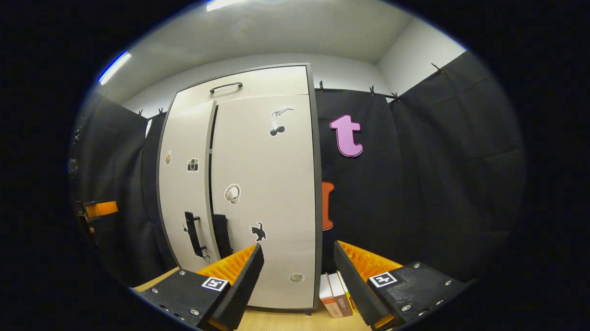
* **foreground pick, the surface at (213, 194) vs the surface at (237, 275):** the surface at (237, 275)
* **the surface at (272, 286)/the surface at (328, 91) farther from lens:** the surface at (328, 91)
* **the surface at (213, 194) → the surface at (277, 240) length:** 0.209 m
* **the surface at (260, 184) distance to camera:** 0.354 m
* **depth to the surface at (251, 150):** 0.369 m
